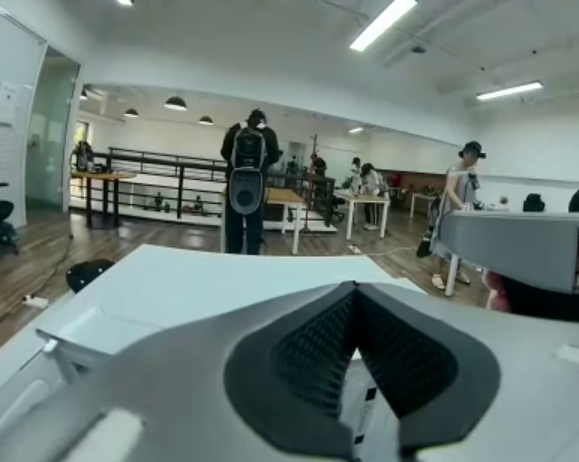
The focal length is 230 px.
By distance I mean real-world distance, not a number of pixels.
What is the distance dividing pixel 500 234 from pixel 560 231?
0.03 meters

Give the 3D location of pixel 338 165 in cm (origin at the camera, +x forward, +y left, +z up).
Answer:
(499.7, -108.8, 149.3)

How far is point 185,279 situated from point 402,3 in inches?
96.06

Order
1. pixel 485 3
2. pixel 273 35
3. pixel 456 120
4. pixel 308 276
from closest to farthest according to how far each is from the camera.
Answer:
pixel 308 276
pixel 485 3
pixel 273 35
pixel 456 120

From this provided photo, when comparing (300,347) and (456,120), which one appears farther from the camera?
(456,120)

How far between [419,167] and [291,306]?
225.37 inches

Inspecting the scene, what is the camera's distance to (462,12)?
4.691ft

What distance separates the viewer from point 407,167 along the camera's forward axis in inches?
186.57

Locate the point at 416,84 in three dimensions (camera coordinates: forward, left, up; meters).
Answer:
(3.514, -2.525, 3.004)

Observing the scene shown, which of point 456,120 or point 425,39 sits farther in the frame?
point 456,120

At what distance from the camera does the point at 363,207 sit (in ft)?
15.24

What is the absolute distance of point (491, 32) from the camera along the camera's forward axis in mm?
1481

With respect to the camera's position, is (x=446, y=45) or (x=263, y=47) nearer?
(x=446, y=45)

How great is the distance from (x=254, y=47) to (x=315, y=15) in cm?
114.8

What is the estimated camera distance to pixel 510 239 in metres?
0.07

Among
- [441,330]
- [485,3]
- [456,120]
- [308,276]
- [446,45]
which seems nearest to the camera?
[441,330]

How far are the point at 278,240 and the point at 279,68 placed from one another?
284.2 cm

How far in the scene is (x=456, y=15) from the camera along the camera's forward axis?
151.6cm

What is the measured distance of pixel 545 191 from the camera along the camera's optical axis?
2.57 metres

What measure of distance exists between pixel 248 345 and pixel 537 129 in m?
5.68

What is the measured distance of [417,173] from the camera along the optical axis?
15.323 feet

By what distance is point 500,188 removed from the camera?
3560 mm

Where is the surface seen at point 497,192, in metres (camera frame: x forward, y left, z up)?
(3.648, -4.566, 0.621)
